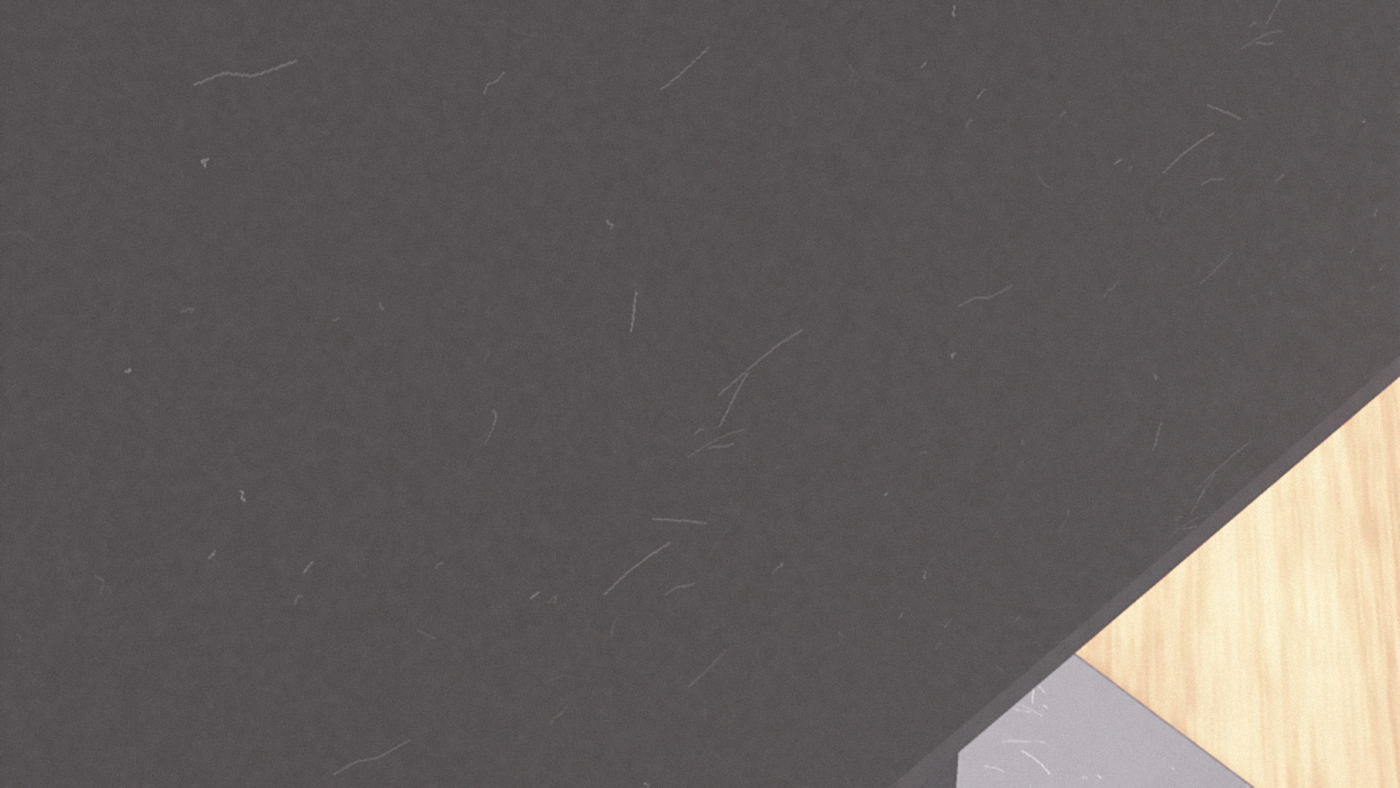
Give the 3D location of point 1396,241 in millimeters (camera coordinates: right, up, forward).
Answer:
(166, 36, 695)

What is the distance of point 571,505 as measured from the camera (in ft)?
1.614

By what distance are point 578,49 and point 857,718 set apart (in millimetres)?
235

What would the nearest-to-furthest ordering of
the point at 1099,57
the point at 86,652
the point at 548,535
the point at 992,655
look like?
the point at 86,652, the point at 548,535, the point at 1099,57, the point at 992,655

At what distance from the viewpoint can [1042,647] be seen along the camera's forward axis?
0.673m

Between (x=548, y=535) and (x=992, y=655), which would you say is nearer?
(x=548, y=535)

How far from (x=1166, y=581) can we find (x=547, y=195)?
423 mm

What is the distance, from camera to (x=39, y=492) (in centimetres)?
39.3

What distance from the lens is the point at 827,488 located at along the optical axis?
1.820 ft

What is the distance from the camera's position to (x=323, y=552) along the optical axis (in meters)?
0.448

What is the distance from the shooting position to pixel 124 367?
0.391 m

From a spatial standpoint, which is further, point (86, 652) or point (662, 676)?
point (662, 676)

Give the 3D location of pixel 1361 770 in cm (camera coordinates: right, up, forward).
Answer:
(17.7, -10.1, 77.9)

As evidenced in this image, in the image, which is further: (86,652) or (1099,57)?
(1099,57)

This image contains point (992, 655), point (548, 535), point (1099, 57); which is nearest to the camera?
point (548, 535)

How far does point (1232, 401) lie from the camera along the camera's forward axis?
26.59 inches

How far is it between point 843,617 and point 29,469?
236mm

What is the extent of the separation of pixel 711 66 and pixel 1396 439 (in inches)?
18.05

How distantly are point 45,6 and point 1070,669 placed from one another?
495 millimetres

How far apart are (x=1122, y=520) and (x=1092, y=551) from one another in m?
0.010

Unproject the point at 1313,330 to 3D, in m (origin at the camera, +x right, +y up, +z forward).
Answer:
(0.145, 0.015, 0.687)

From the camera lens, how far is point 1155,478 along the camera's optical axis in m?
0.667

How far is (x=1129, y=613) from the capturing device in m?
0.817
